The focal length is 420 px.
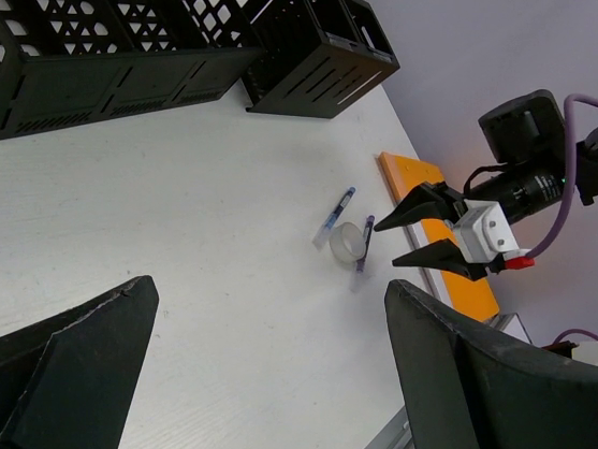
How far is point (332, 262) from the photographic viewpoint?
1.698 feet

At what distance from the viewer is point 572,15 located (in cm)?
72.9

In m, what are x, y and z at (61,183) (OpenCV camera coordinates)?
(-0.185, -0.032, 0.321)

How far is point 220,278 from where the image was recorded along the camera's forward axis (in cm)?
39.1

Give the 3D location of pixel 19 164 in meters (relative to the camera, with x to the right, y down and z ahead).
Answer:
(-0.207, -0.044, 0.304)

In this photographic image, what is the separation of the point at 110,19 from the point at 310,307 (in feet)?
1.16

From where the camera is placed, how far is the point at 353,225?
0.55 m

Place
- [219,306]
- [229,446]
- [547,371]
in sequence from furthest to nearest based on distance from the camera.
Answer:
[219,306] → [229,446] → [547,371]

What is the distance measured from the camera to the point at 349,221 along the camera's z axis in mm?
582

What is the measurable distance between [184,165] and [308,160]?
20.4cm

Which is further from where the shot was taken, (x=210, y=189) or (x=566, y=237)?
(x=566, y=237)

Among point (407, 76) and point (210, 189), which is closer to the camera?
point (210, 189)

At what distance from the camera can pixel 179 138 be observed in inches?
16.81

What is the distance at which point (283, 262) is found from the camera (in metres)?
0.46

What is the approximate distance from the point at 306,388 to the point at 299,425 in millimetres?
37

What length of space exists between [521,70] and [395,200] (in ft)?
1.19

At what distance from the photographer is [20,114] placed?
288mm

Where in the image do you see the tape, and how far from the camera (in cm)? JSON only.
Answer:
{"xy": [348, 240], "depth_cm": 55.6}
